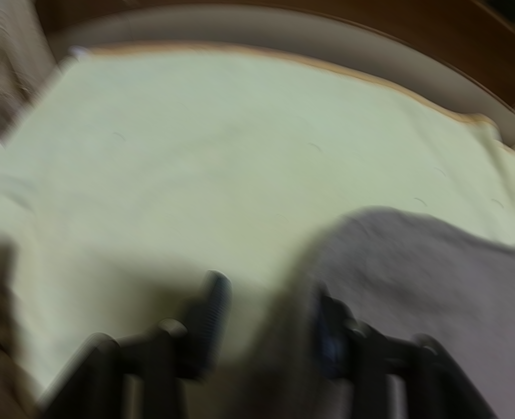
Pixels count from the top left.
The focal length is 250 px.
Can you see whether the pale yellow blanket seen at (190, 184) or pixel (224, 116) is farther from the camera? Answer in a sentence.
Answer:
In terms of distance to the camera, between the pale yellow blanket seen at (190, 184) and pixel (224, 116) the larger belongs to pixel (224, 116).
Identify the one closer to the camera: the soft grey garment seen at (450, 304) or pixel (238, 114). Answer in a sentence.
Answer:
In this photo, of the soft grey garment seen at (450, 304) and pixel (238, 114), the one closer to the camera is the soft grey garment seen at (450, 304).
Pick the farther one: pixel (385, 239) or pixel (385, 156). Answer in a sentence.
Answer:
Between pixel (385, 239) and pixel (385, 156), the one lying at greater depth is pixel (385, 156).
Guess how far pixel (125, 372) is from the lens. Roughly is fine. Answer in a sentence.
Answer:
From the viewpoint of this photo, pixel (125, 372) is 6 cm away.
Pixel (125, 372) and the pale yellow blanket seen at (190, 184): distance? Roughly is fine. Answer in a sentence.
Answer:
The estimated distance from the pale yellow blanket seen at (190, 184) to pixel (125, 372) is 11 cm.
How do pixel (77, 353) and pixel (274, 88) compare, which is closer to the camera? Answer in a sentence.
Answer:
Of pixel (77, 353) and pixel (274, 88), nearest the camera position is pixel (77, 353).
